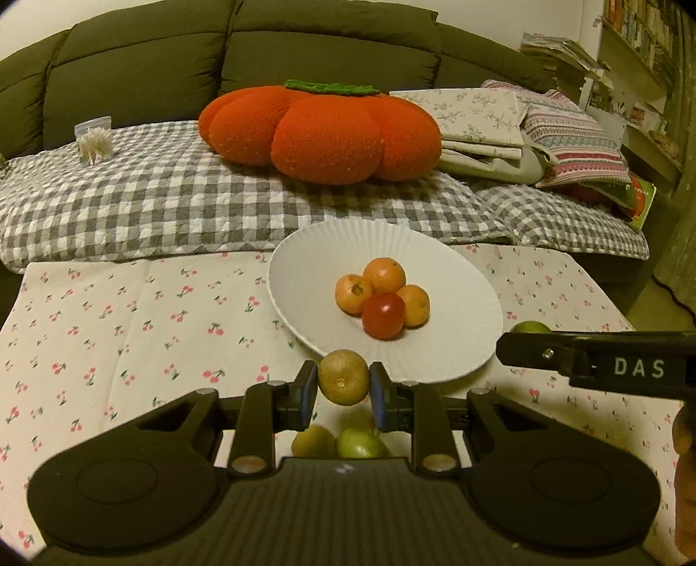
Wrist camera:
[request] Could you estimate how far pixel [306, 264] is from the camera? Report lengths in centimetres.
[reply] The camera is 29.6cm from pixel [306, 264].
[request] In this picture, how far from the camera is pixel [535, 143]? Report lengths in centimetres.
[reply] Around 55.8cm.
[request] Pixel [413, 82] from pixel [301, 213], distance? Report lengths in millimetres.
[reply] It's about 646mm.
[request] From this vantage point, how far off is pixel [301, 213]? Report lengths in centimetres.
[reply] I'd estimate 36.0cm.
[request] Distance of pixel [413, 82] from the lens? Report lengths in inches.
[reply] It's roughly 28.7in from the lens.
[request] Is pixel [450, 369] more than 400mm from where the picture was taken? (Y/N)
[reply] N
